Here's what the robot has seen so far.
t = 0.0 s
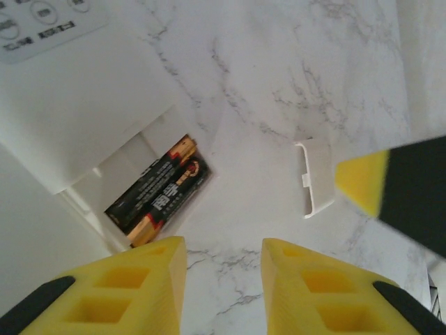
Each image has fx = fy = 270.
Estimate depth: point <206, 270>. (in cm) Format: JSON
{"result_cm": 12.9}
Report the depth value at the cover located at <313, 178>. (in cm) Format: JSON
{"result_cm": 19.5}
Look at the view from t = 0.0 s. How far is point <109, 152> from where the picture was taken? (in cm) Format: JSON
{"result_cm": 8.3}
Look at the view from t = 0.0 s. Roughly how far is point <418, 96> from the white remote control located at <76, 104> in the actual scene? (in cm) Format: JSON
{"result_cm": 65.3}
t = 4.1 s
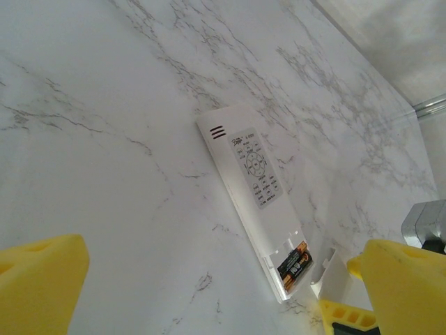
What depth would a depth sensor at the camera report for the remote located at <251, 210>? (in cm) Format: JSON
{"result_cm": 20.1}
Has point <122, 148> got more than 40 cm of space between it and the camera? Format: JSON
{"result": false}
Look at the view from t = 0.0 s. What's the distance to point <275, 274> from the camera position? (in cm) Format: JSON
{"result_cm": 7.5}
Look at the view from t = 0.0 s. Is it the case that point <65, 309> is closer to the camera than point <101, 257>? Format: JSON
{"result": true}
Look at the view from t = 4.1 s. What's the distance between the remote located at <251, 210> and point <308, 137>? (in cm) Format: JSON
{"result_cm": 15.4}
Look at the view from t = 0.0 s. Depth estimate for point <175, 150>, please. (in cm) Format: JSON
{"result_cm": 10.5}
